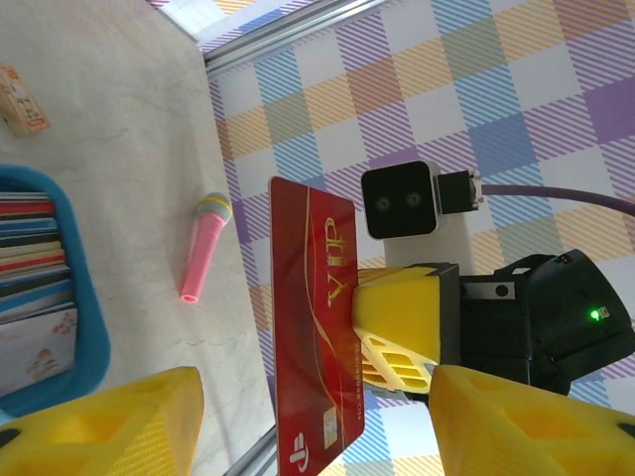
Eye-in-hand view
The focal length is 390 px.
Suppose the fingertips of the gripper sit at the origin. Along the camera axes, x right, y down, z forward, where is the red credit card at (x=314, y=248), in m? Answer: (0.000, -0.032, 0.034)
